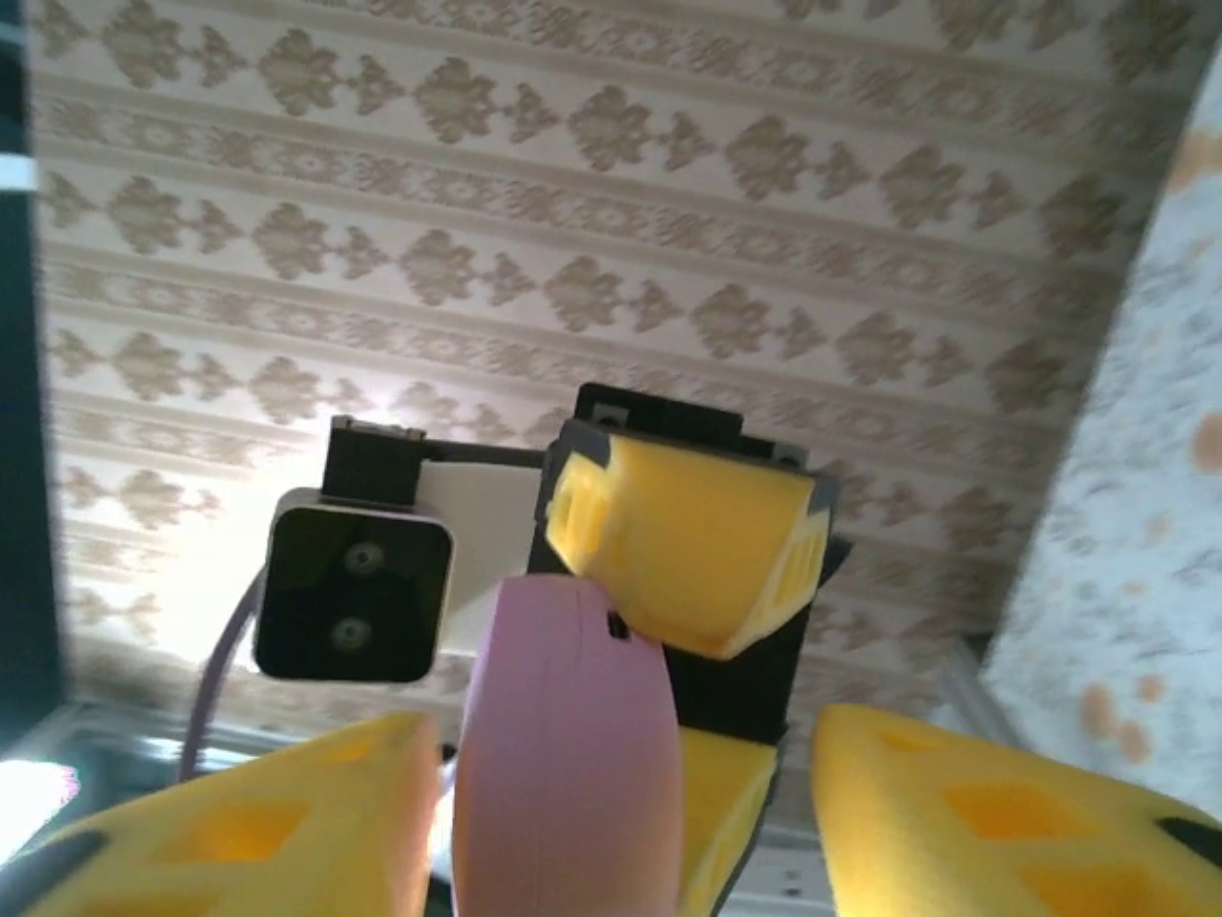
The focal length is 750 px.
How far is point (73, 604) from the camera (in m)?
0.821
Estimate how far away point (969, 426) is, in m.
0.693
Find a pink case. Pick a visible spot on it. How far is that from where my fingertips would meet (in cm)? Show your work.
Where the fingertips would meet: at (626, 742), depth ≈ 9.3 cm
Pink case: at (569, 768), depth ≈ 8.0 cm
Forward = object depth - fingertip depth = 8.0 - 9.3 = -1.3 cm
Right of the fingertips ≈ -0.6 cm
Down from the fingertips ≈ -0.2 cm
Total distance = √(forward² + right² + down²) = √((-1.3)² + (-0.6)² + (-0.2)²) = 1.4 cm
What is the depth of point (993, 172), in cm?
62.7
